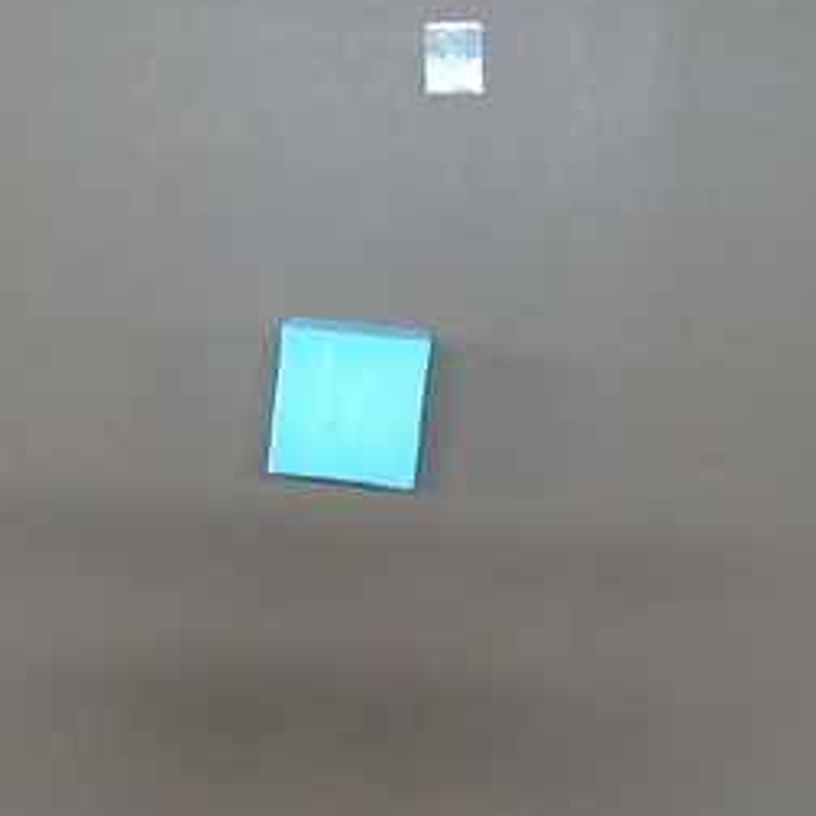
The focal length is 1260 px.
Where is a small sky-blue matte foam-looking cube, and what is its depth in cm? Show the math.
Position in the image: (351, 380)
Opposite edges: (341, 480), (357, 325)
Span in the image = sqrt((357 - 341)^2 + (480 - 325)^2) = 156 px
Actual span: about 6.3 cm
Distance = focal length * actual span / span in the image = 1260 * 6.3 / 156 = 50.9 cm
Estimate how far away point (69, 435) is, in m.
0.56
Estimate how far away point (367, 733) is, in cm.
57.6
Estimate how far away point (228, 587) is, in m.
0.57
